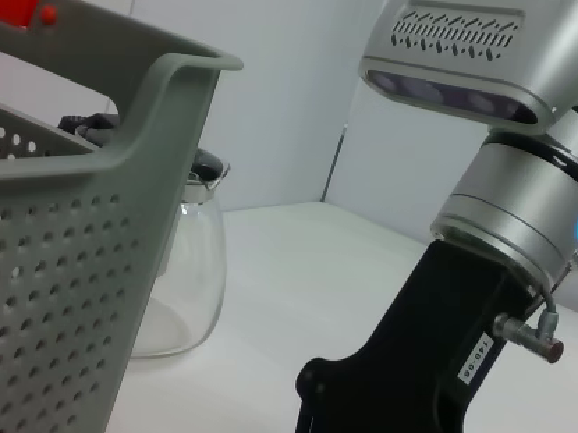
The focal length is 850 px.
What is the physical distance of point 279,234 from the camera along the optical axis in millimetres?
840

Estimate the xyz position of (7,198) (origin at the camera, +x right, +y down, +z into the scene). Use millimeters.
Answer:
(-81, -5, 250)

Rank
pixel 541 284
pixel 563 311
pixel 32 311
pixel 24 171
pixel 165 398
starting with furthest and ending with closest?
1. pixel 563 311
2. pixel 165 398
3. pixel 541 284
4. pixel 32 311
5. pixel 24 171

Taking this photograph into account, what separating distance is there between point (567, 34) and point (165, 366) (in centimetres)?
31.0

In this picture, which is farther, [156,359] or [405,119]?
[405,119]

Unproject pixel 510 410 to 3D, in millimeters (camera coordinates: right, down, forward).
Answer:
(154, 134, 592)

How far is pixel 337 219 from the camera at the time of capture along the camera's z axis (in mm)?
970

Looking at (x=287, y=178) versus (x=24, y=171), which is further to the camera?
(x=287, y=178)

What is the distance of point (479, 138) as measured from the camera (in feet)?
3.081

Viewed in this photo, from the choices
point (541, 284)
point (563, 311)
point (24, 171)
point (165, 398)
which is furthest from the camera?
point (563, 311)

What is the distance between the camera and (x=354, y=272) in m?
0.796

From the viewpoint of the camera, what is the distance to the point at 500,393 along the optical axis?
0.618m

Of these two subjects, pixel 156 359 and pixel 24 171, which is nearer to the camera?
pixel 24 171

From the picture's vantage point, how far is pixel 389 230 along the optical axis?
3.258 ft

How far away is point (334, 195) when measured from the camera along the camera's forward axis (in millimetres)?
1025

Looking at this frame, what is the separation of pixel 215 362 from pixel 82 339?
0.719ft

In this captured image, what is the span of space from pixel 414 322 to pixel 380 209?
665mm

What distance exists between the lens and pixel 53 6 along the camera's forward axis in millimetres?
405

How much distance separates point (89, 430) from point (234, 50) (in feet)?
1.581

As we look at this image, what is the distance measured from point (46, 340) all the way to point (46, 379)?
0.018 metres

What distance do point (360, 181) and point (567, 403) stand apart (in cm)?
43.2

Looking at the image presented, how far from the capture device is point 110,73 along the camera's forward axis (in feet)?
1.280

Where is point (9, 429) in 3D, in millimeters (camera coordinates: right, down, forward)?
(-94, 72, 296)
